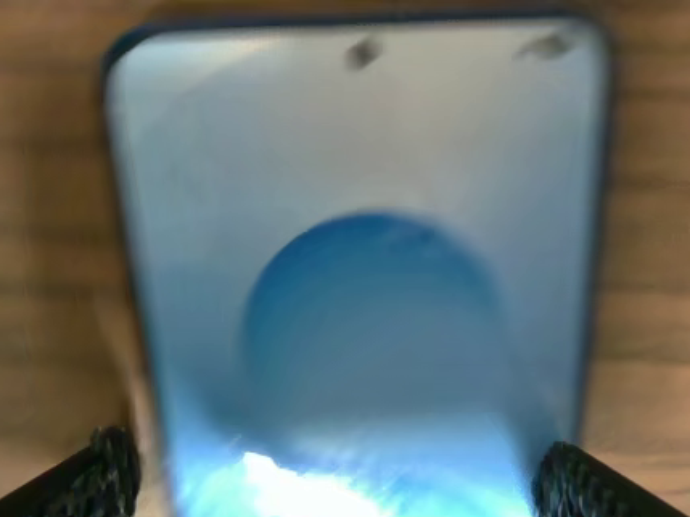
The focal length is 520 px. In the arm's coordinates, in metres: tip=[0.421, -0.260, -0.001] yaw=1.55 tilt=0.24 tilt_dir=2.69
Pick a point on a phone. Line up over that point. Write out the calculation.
Phone: pixel (361, 160)
Where the gripper would land: (328, 466)
Error right in the image ≈ 0.006 m
Error up in the image ≈ 0.056 m
Image right, in the arm's axes = (cos(yaw), sin(yaw)) = (cos(1.55), sin(1.55)) = (0.021, 1.000)
Image up, in the arm's axes = (-sin(yaw), cos(yaw)) = (-1.000, 0.021)
Move = error right × image right + error up × image up = 0.006 × (0.021, 1.000) + 0.056 × (-1.000, 0.021) = (-0.056, 0.007) m
Target = tip + move = (0.421, -0.260) + (-0.056, 0.007) = (0.365, -0.253) m
Length of the move = √((-0.056)² + 0.007²) = 0.056 m
Lined up to begin with (within 0.02 m)? 0.056 ≥ 0.02, so no
